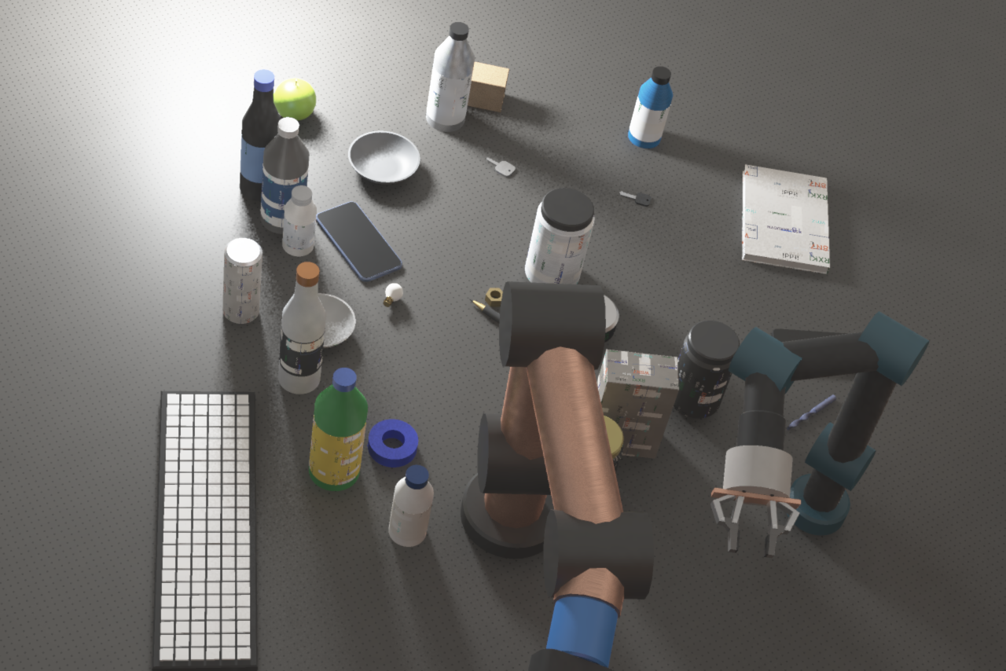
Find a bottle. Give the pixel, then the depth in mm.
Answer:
[282,173], 2629 mm

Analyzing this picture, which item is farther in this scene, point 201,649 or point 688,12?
point 688,12

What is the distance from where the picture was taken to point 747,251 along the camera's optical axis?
111.01 inches

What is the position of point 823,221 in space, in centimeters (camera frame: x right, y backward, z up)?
(51.4, -288.4, 18.2)

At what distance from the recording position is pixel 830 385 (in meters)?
2.69

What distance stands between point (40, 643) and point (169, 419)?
1.209 feet

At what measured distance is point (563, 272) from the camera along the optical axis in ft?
8.81

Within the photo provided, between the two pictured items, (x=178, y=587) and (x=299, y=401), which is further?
(x=299, y=401)

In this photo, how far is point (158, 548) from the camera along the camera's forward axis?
2.33 meters

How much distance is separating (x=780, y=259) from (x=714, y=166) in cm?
22.8

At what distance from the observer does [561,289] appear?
7.102 feet

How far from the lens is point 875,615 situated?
2.44 metres

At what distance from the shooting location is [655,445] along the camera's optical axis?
2530mm

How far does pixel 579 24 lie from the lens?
10.292ft

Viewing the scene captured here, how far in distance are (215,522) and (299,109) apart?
77.6 cm

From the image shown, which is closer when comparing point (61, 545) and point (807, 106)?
point (61, 545)

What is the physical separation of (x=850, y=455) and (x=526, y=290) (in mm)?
536

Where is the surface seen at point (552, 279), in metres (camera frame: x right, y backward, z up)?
(0.075, -2.698, 0.084)
